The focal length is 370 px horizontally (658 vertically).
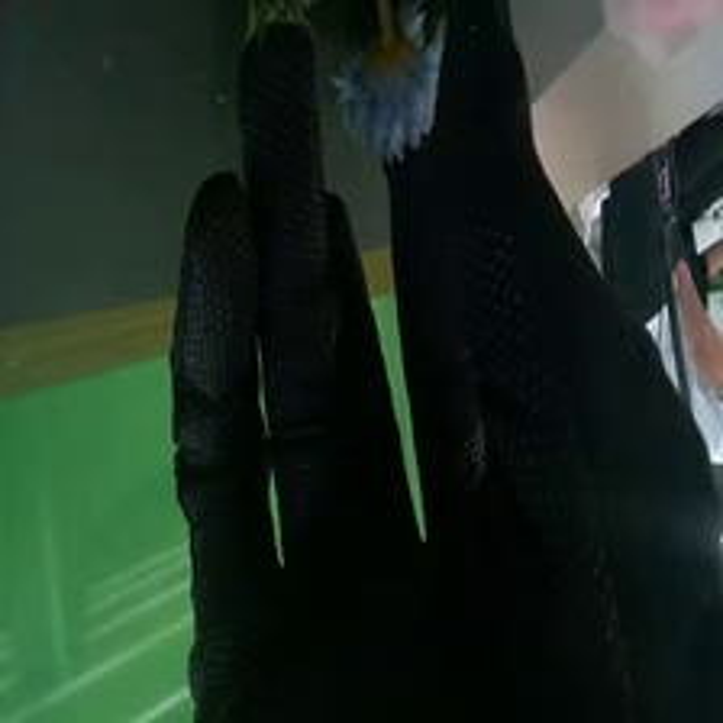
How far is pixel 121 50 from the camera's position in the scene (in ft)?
0.37
